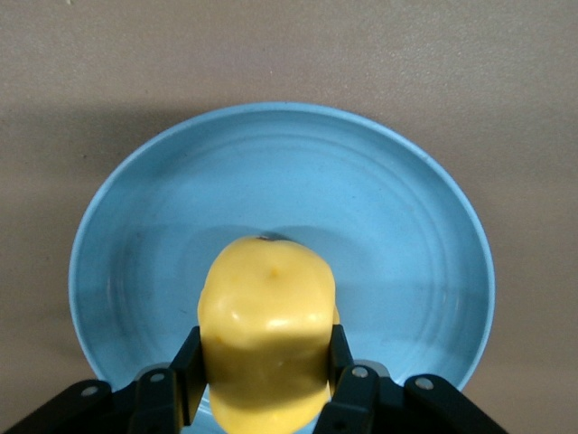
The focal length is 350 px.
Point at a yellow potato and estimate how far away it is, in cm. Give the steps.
Pixel: (266, 316)
Endpoints: (200, 335), (330, 335)
Span in the image = 330 - 200 = 130 px
True span: about 5.2 cm
Distance from the camera = focal length * true span / span in the image = 350 * 5.2 / 130 = 14.0 cm
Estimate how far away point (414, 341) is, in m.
0.18
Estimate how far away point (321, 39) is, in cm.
14.9
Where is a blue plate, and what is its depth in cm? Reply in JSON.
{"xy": [361, 226], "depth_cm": 16.8}
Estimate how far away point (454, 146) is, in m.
0.16
